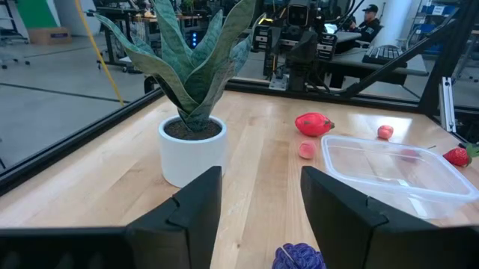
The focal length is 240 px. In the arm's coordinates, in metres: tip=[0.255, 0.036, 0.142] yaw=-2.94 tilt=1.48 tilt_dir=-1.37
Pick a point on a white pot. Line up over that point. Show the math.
White pot: at (190, 156)
Spot straight below the gripper: below the image
Error right in the image ≈ -0.071 m
Error up in the image ≈ 0.178 m
Image right, in the arm's axes = (cos(yaw), sin(yaw)) = (cos(-2.94), sin(-2.94)) = (-0.980, -0.200)
Image up, in the arm's axes = (-sin(yaw), cos(yaw)) = (0.200, -0.980)
Move = error right × image right + error up × image up = -0.071 × (-0.980, -0.200) + 0.178 × (0.200, -0.980) = (0.105, -0.160) m
Goal = tip + move = (0.255, 0.036) + (0.105, -0.160) = (0.360, -0.124) m
Length of the move = √(0.105² + (-0.160)²) = 0.191 m
Lined up before moving (within 0.02 m)? 0.191 ≥ 0.02, so no
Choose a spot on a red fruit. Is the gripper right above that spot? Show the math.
Red fruit: at (313, 123)
Spot straight below the gripper: below the image
Error right in the image ≈ 0.136 m
Error up in the image ≈ 0.355 m
Image right, in the arm's axes = (cos(yaw), sin(yaw)) = (cos(-2.94), sin(-2.94)) = (-0.980, -0.200)
Image up, in the arm's axes = (-sin(yaw), cos(yaw)) = (0.200, -0.980)
Move = error right × image right + error up × image up = 0.136 × (-0.980, -0.200) + 0.355 × (0.200, -0.980) = (-0.062, -0.375) m
Goal = tip + move = (0.255, 0.036) + (-0.062, -0.375) = (0.193, -0.339) m
Length of the move = √((-0.062)² + (-0.375)²) = 0.380 m
Lined up (within 0.02 m)? 0.380 ≥ 0.02, so no
